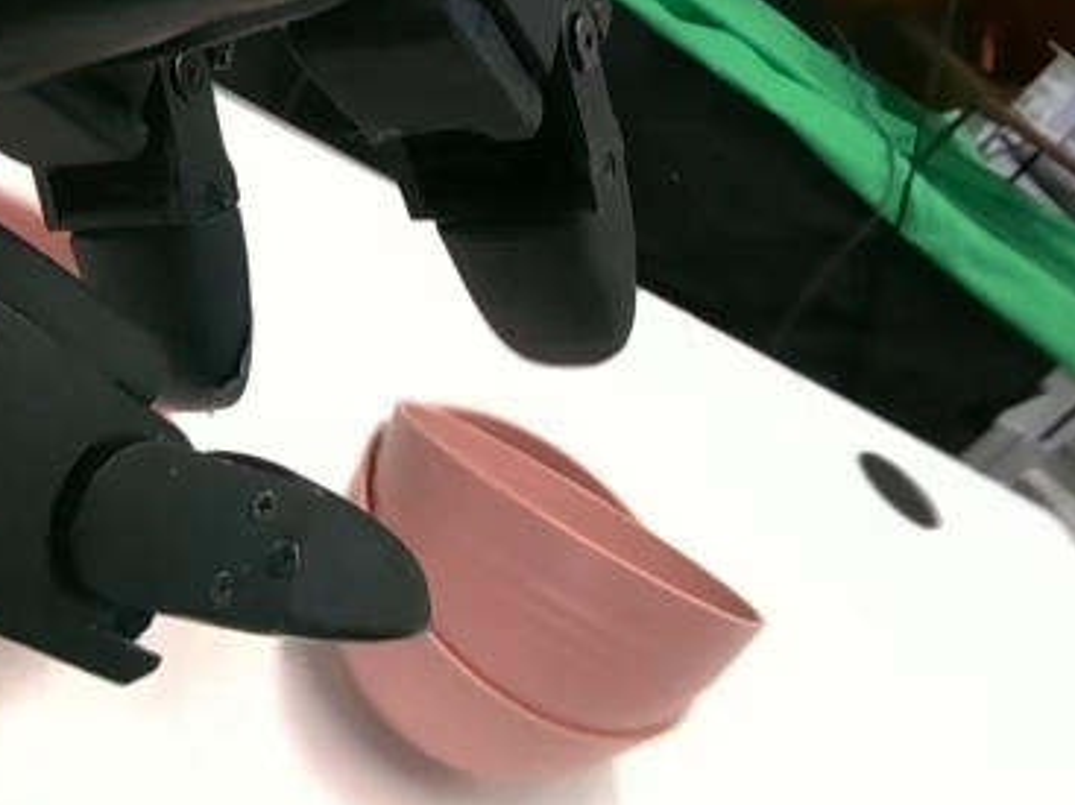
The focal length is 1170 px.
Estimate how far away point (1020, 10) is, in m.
1.103
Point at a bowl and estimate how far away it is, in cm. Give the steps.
Position in the image: (563, 604)
Edges: (376, 445), (689, 701)
Apparent size = √((689 − 376)² + (701 − 445)²) = 404 px
Real size ≈ 10.4 cm
Depth = focal length × real size ÷ apparent size = 1170 × 10.4 ÷ 404 = 30.1 cm
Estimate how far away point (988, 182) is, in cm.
110.3
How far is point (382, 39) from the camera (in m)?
0.123
